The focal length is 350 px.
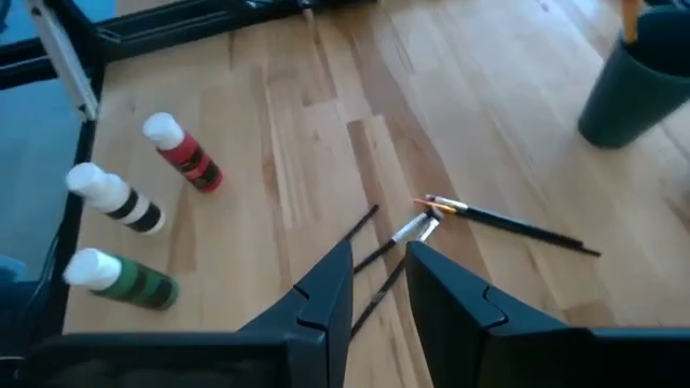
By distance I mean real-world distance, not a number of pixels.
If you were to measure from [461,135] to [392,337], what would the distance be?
22.2cm

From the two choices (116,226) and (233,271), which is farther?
(116,226)

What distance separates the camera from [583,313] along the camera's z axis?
0.941 ft

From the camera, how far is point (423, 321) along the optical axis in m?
0.087

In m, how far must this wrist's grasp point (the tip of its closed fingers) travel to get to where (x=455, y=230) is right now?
0.240

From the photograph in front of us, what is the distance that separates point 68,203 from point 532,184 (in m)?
0.510

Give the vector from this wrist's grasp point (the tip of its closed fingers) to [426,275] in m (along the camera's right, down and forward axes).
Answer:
(0.007, 0.001, -0.026)

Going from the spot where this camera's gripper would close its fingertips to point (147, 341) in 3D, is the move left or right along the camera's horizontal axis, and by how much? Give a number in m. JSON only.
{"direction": "left", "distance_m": 0.031}

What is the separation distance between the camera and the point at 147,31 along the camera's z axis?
1.661 feet

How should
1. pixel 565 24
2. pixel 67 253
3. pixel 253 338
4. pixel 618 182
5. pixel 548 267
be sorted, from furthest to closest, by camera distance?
pixel 565 24, pixel 67 253, pixel 618 182, pixel 548 267, pixel 253 338

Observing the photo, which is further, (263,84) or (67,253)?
(263,84)

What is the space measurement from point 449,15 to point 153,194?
17.22 inches

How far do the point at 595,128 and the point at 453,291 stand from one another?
1.179 feet

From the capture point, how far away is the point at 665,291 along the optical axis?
0.287 metres

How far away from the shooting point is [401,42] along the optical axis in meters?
0.457

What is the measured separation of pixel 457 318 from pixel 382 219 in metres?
0.279

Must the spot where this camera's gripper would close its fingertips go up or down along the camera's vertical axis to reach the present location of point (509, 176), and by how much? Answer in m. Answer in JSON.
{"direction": "up", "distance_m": 0.036}

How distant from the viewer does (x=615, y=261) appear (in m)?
0.302

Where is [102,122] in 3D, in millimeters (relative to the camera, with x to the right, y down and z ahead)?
(-328, -94, 454)

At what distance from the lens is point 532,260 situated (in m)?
0.311

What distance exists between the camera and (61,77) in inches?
17.37

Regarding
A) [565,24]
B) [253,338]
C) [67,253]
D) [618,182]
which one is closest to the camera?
[253,338]

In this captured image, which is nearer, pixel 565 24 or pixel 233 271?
pixel 233 271

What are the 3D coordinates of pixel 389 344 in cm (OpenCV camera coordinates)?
(3.1, 12.7, 29.3)

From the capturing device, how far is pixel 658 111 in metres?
0.289

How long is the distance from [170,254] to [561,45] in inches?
20.00

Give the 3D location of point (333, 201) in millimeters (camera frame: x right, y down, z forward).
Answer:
(-19, 7, 362)
